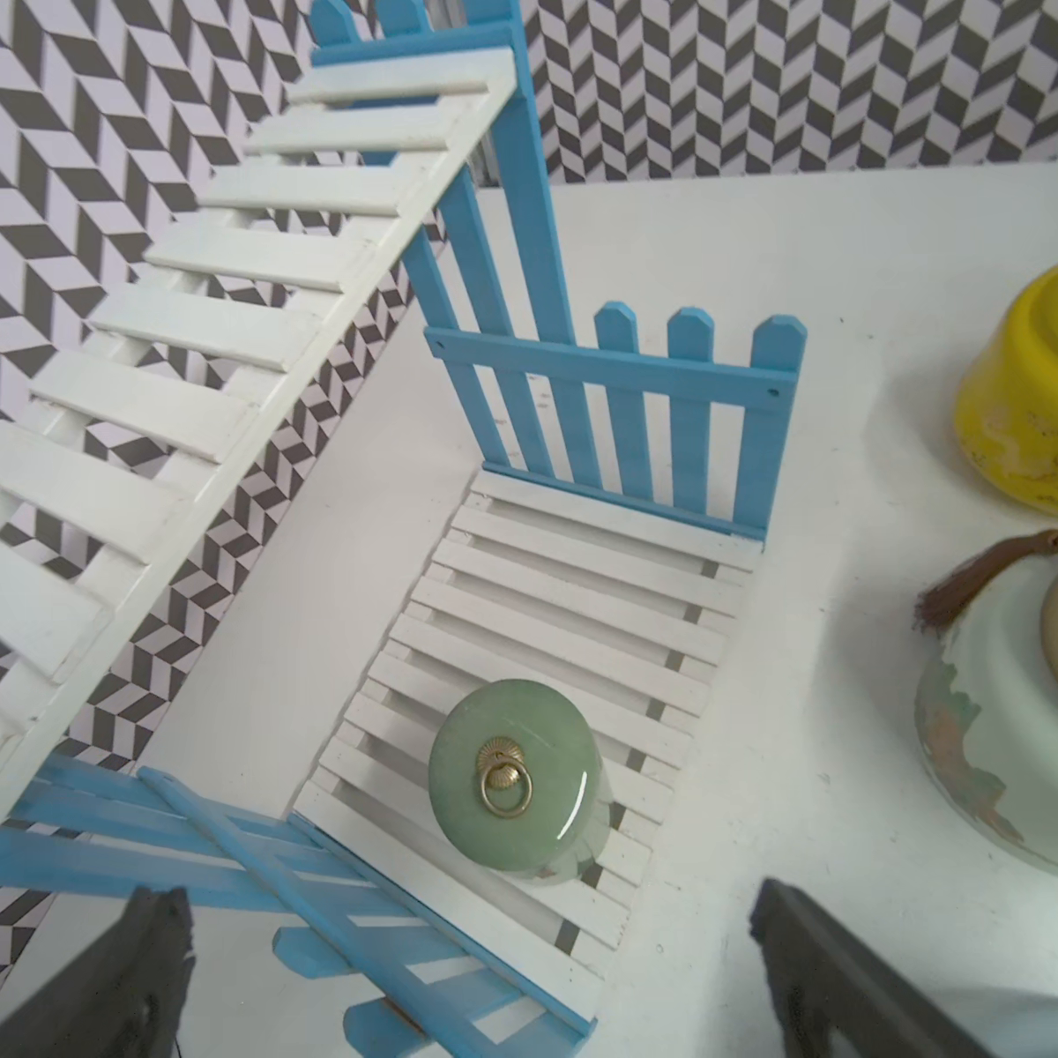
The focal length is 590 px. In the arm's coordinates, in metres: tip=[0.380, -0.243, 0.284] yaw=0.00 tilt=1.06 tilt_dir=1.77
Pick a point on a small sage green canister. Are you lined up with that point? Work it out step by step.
Small sage green canister: pixel (517, 787)
Going straight down, the gripper lands at: (617, 947)
Offset right in the image ≈ -0.025 m
Offset up in the image ≈ 0.055 m
Image right, in the arm's axes = (cos(yaw), sin(yaw)) = (cos(0.00), sin(0.00)) = (1.000, 0.000)
Image up, in the arm's axes = (-sin(yaw), cos(yaw)) = (0.000, 1.000)
Move = offset right · image right + offset up · image up = -0.025 · (1.000, 0.000) + 0.055 · (0.000, 1.000) = (-0.025, 0.055) m
New position = tip + move = (0.380, -0.243) + (-0.025, 0.055) = (0.355, -0.188) m
Distance to move = √((-0.025)² + 0.055²) = 0.060 m
Lined up (within 0.02 m)? 0.060 ≥ 0.02, so no
